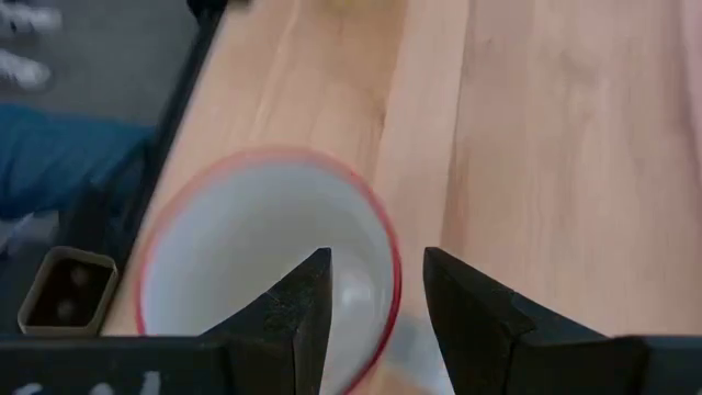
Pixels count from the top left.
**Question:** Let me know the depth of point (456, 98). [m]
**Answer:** I'd estimate 0.238 meters.

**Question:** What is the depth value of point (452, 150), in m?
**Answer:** 0.225 meters from the camera.

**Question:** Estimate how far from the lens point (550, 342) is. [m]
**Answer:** Roughly 0.054 meters from the viewpoint.

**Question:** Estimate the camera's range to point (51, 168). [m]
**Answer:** It's roughly 0.477 meters from the lens.

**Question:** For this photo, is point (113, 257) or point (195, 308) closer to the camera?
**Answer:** Pretty sure it's point (195, 308).

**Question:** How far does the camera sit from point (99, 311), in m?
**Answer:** Approximately 0.206 meters.

